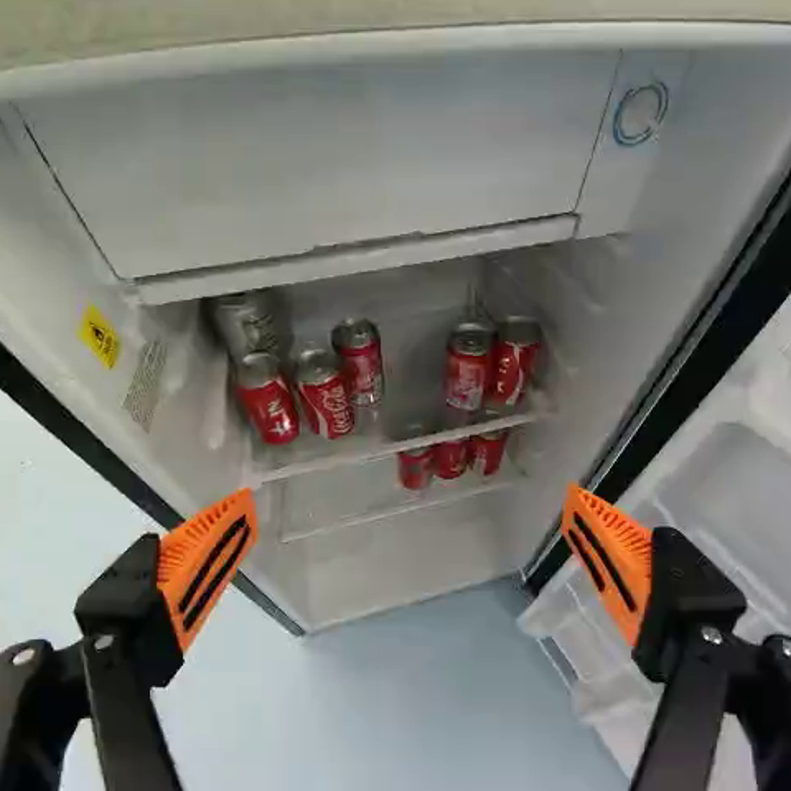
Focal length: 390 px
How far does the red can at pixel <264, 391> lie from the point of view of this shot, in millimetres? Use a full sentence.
The depth of the red can at pixel <264, 391> is 416 mm.

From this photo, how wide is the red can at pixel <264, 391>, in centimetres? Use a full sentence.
The span of the red can at pixel <264, 391> from edge to edge is 5.1 cm.

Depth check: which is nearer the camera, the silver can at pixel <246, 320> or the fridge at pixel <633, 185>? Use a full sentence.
Of the silver can at pixel <246, 320> and the fridge at pixel <633, 185>, the lower depth value goes to the fridge.

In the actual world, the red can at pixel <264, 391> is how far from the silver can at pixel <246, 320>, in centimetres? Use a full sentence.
distance from the red can at pixel <264, 391> to the silver can at pixel <246, 320> is roughly 7.9 cm

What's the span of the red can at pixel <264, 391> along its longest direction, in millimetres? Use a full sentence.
The length of the red can at pixel <264, 391> is about 108 mm.

